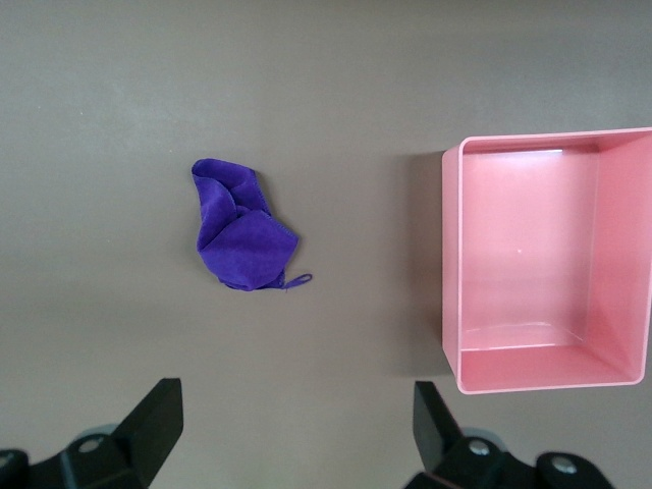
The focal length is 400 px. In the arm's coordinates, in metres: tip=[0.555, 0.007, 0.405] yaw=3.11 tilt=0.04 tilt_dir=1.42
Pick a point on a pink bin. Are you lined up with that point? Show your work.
Pink bin: pixel (448, 265)
Where the gripper would land: (319, 243)
Offset right in the picture ≈ 0.176 m
Offset up in the picture ≈ -0.024 m
Picture right, in the arm's axes = (cos(yaw), sin(yaw)) = (cos(3.11), sin(3.11)) = (-1.000, 0.032)
Picture up, in the arm's axes = (-sin(yaw), cos(yaw)) = (-0.032, -1.000)
Move = offset right * picture right + offset up * picture up = 0.176 * (-1.000, 0.032) + (-0.024) * (-0.032, -1.000) = (-0.175, 0.030) m
Target = tip + move = (0.555, 0.007) + (-0.175, 0.030) = (0.380, 0.037) m
Distance to move = sqrt((-0.175)^2 + 0.030^2) = 0.178 m
Lined up (within 0.02 m)? 0.178 >= 0.02, so no
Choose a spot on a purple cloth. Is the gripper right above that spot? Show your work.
Purple cloth: pixel (239, 237)
Where the gripper would land: (319, 243)
Offset right in the picture ≈ -0.103 m
Offset up in the picture ≈ 0.017 m
Picture right, in the arm's axes = (cos(yaw), sin(yaw)) = (cos(3.11), sin(3.11)) = (-1.000, 0.032)
Picture up, in the arm's axes = (-sin(yaw), cos(yaw)) = (-0.032, -1.000)
Move = offset right * picture right + offset up * picture up = -0.103 * (-1.000, 0.032) + 0.017 * (-0.032, -1.000) = (0.102, -0.020) m
Target = tip + move = (0.555, 0.007) + (0.102, -0.020) = (0.657, -0.013) m
Distance to move = sqrt(0.102^2 + (-0.020)^2) = 0.104 m
Lined up (within 0.02 m)? 0.104 >= 0.02, so no
